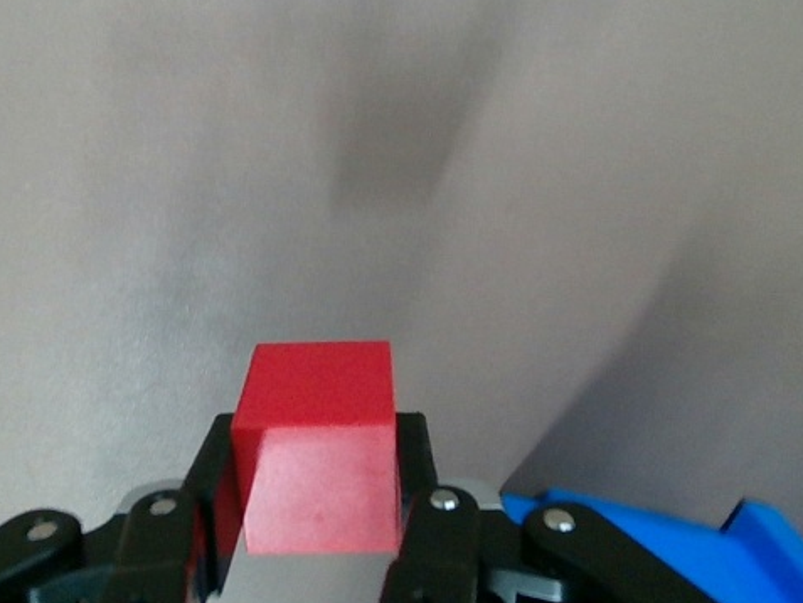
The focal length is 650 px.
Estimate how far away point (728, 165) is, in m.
0.245
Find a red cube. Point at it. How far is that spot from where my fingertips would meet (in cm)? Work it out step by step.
Where the fingertips would meet: pixel (319, 447), depth ≈ 16.4 cm
Red cube: pixel (315, 416), depth ≈ 14.3 cm
Ahead = object depth - fingertip depth = 14.3 - 16.4 = -2.1 cm
Right of the fingertips ≈ 0.1 cm
Down from the fingertips ≈ -1.4 cm
Total distance = sqrt(ahead^2 + right^2 + down^2) = sqrt((-2.1)^2 + 0.1^2 + (-1.4)^2) = 2.5 cm
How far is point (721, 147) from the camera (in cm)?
24.2
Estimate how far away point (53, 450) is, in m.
0.264
